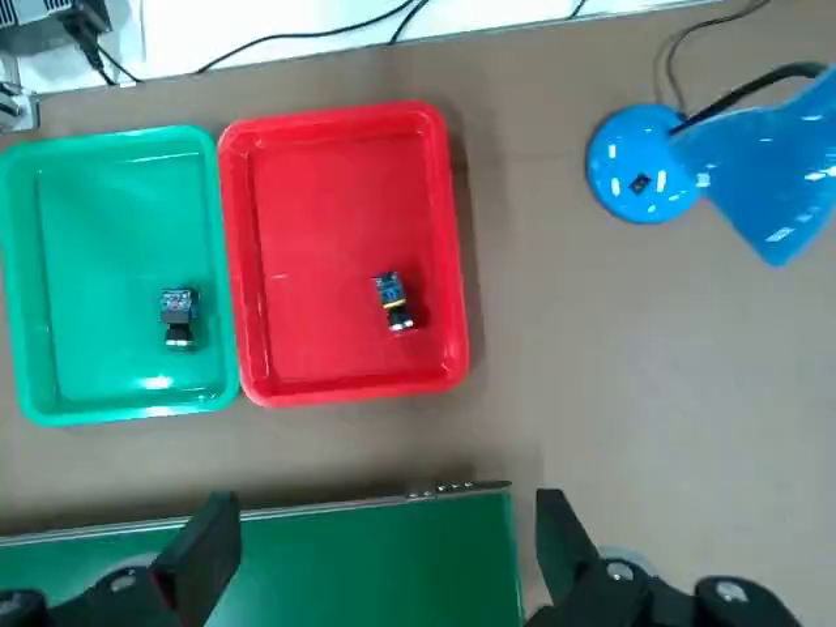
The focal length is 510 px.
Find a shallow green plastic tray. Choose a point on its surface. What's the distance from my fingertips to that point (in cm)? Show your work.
Where the fingertips would meet: pixel (392, 493), depth ≈ 15.6 cm
Shallow green plastic tray: pixel (111, 216), depth ≈ 60.9 cm
Ahead = object depth − fingertip depth = 60.9 − 15.6 = 45.3 cm
Right of the fingertips ≈ -36.5 cm
Down from the fingertips ≈ -17.6 cm
Straight-line distance = √(ahead² + right² + down²) = √(45.3² + (-36.5)² + (-17.6)²) = 60.8 cm
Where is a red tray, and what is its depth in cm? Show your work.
Position in the image: (337, 196)
Edge pixels: (328, 111), (359, 398)
Size in the image = √((359 − 328)² + (398 − 111)²) = 289 px
True size ≈ 32.8 cm
Depth = focal length × true size / size in the image = 510 × 32.8 / 289 = 57.9 cm
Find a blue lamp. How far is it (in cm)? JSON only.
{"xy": [762, 162], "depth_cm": 29.4}
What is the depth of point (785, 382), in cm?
59.4
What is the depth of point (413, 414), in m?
0.605
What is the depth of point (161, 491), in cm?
61.2
